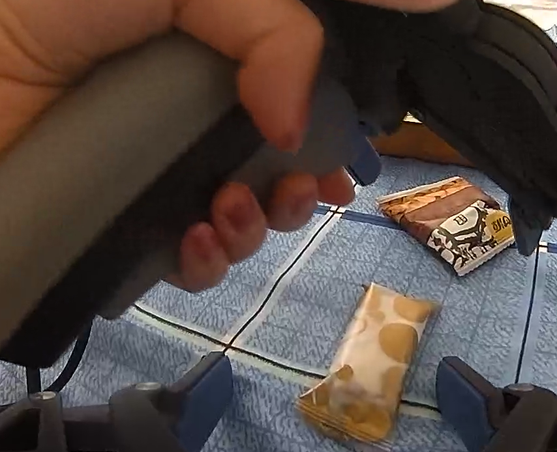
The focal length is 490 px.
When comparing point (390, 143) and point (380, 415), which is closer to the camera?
point (380, 415)

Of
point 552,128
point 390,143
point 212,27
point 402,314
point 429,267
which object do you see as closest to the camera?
point 212,27

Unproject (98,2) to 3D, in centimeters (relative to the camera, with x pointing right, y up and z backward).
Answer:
(-3.2, 3.9, -7.4)

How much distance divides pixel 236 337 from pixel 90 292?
10.7cm

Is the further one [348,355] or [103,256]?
[348,355]

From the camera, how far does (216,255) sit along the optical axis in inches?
4.55

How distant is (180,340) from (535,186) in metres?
0.145

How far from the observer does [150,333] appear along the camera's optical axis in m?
0.196

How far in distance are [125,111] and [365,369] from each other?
0.370ft

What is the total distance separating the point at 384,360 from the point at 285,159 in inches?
3.17

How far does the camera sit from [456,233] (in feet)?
0.699

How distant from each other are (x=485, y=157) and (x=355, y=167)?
0.042 m

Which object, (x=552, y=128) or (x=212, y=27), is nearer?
(x=212, y=27)

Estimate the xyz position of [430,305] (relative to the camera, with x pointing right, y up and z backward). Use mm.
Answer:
(59, -31, -182)

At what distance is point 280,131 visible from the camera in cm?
9.9

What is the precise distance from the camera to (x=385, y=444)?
139 millimetres

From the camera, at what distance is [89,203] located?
8.3cm

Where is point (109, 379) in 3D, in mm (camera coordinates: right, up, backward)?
(-69, -60, -180)

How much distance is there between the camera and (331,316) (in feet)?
0.641

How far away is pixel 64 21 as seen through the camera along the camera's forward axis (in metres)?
0.074

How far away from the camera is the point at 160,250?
10.3 cm

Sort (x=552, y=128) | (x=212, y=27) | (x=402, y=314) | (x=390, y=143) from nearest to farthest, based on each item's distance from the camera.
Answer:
(x=212, y=27) → (x=552, y=128) → (x=402, y=314) → (x=390, y=143)

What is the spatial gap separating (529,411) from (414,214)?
17.1 centimetres
